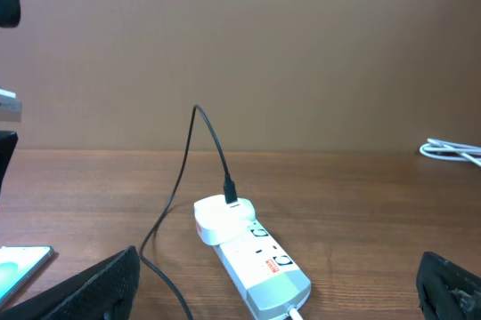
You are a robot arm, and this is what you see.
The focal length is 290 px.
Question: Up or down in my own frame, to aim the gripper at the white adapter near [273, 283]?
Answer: Move down.

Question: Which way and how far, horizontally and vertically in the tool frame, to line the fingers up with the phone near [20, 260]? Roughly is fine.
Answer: Go 12 inches left and 7 inches down.

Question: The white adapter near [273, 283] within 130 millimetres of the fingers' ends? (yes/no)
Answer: no

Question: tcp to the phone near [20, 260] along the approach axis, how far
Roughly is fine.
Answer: 7 inches ahead.

